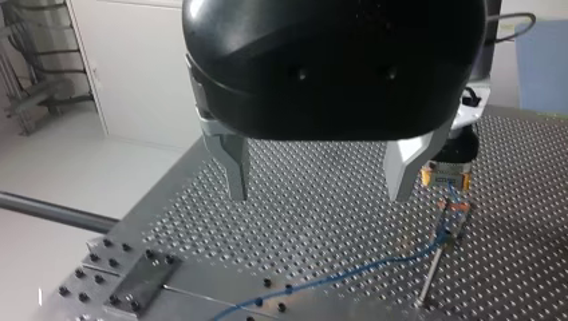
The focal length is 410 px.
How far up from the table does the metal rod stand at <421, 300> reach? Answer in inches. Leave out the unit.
3.8

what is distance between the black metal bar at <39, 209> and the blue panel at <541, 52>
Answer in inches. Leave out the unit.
53.1

